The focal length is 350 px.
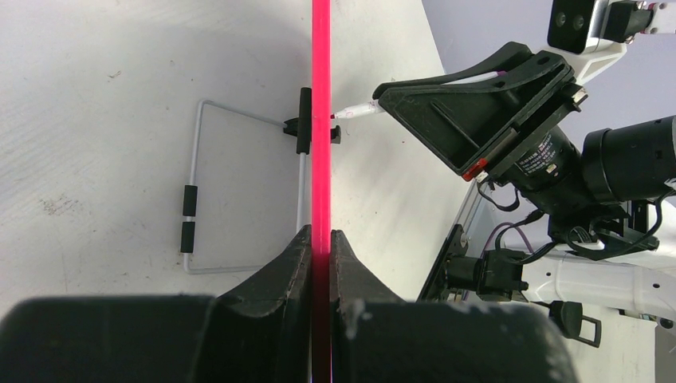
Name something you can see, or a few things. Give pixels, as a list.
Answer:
- wire stand (191,199)

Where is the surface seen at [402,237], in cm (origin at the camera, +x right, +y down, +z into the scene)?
(10.6, 6.6, 55.6)

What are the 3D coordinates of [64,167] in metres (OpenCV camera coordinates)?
(-0.185, -0.019, 0.231)

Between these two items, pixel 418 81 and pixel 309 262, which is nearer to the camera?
pixel 309 262

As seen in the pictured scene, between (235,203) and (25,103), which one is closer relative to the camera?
(25,103)

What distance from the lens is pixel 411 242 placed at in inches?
22.79

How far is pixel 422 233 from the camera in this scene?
608mm

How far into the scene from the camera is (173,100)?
287mm

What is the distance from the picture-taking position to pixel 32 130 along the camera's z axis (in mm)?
220

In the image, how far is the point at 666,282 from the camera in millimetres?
425

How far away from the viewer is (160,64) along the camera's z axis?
279mm

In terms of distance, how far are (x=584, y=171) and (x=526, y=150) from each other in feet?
0.21

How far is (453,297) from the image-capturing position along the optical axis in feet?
2.15

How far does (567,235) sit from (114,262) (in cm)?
37.9

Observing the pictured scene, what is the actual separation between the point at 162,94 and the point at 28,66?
8.3cm

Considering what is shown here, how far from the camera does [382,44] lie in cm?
51.8

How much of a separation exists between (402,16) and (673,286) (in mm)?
527
